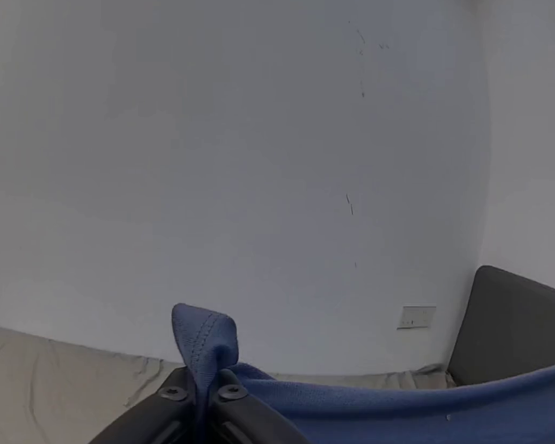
camera-to-point (122, 41) distance - 84.9 centimeters
point (106, 333) camera range - 93.5 centimeters
front-most of point (26, 224), point (419, 253) - point (26, 224)
point (180, 23) camera depth - 88.2 centimeters
point (383, 143) range from camera - 104.3 centimeters
Distance (point (26, 224), point (122, 41)) - 75.7 centimeters
point (333, 259) depth from viewpoint - 105.2 centimeters
est. distance point (419, 253) to point (333, 259) - 36.1 centimeters
